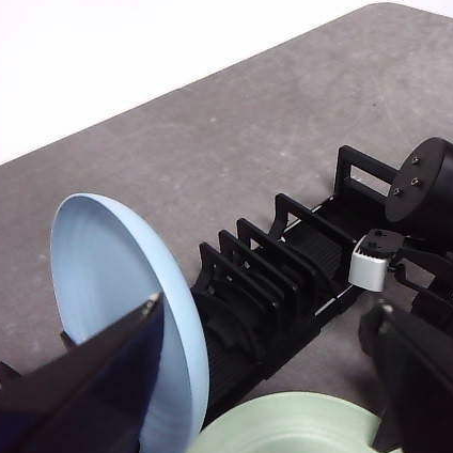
- To place the blue plate located at column 112, row 262 at the green plate located at column 293, row 430, would a person move it down or up in the picture?
= down
- To end up at the green plate located at column 293, row 430, should the blue plate located at column 112, row 262 be nudged left or right?
= right
